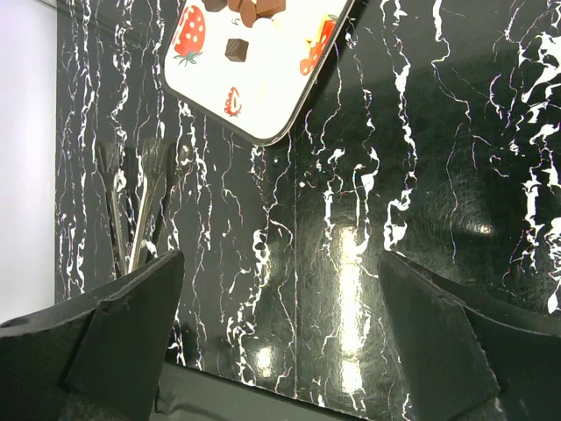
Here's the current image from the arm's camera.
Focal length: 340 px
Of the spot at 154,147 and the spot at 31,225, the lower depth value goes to the spot at 154,147.
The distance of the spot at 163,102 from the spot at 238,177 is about 20.3 cm.
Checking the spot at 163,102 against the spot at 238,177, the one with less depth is the spot at 238,177.
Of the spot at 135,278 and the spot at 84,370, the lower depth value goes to the spot at 84,370.
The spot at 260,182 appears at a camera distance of 44.2 cm.
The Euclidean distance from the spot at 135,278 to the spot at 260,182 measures 34.0 cm.
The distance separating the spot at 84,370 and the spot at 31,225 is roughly 83.6 cm.
